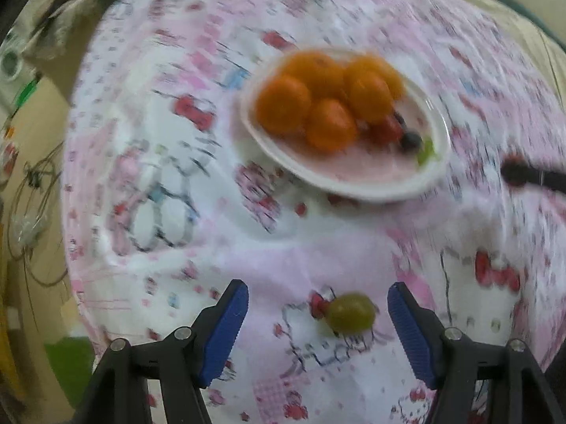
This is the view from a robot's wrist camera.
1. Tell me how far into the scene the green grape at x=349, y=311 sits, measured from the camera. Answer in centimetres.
14.1
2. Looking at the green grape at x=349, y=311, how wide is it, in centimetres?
3.3
